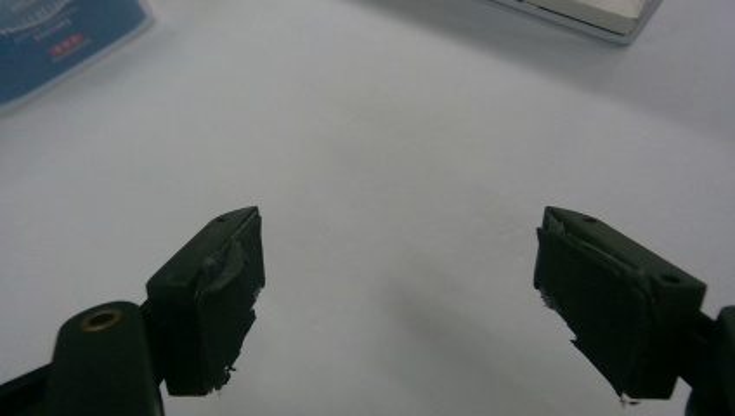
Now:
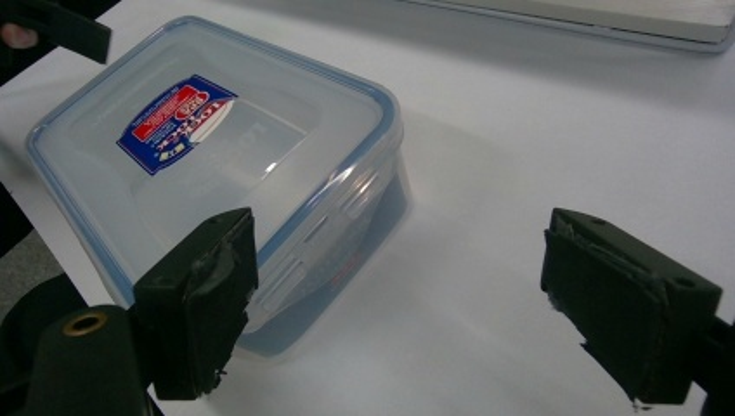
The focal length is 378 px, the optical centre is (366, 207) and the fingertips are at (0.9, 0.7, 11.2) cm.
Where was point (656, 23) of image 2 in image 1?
[577, 7]
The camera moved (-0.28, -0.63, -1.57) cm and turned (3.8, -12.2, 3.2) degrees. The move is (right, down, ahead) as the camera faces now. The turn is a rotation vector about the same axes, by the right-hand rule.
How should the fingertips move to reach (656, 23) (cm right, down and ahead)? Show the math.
In image 1: (577, 7)
Lens distortion: small
Corrected for the turn = (577, 7) rotated by (-3.8, 12.2, -3.2) degrees = (675, -5)
Disparity in y = -5 − 23 = -28 px
Pixels from centre = -5 − 207 = -212 px
Depth = (focal length × move down − pixels from centre × move ahead) / disparity = (378 × (-0.63) − (-212) × (-1.57)) / (-28) = (-238.14 − 332.84) / (-28) = -570.98 / (-28) = 20.4 cm
Right of the camera ≈ 15.8 cm
Down from the camera ≈ -10.0 cm
Offset = (right, down, depth) − fingertips = (15.8, -10.0, 20.4) − (0.9, 0.7, 11.2) = (14.9, -10.7, 9.2) cm
If I closed now, would that point be between the fingertips? no
